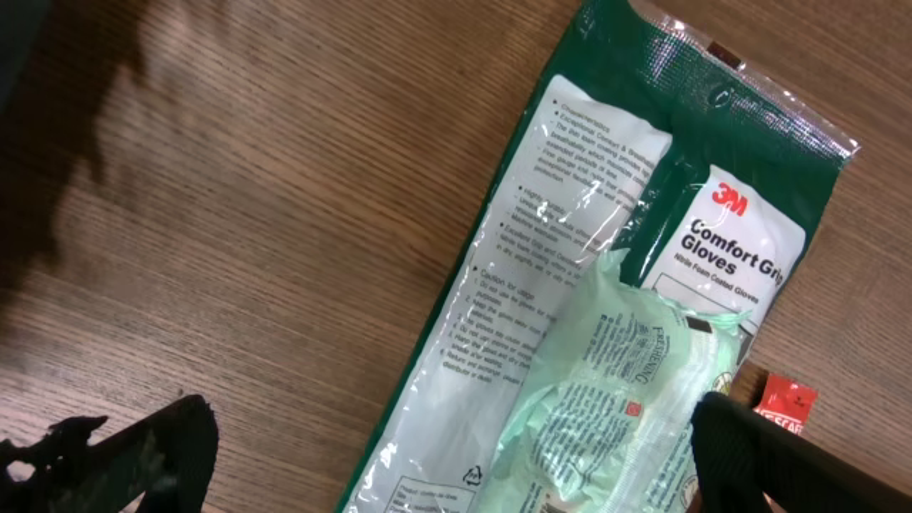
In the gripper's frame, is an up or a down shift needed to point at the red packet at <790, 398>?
Down.
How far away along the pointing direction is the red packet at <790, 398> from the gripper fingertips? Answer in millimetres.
83 mm.
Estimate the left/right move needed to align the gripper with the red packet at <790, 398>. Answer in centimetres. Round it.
15 cm right.
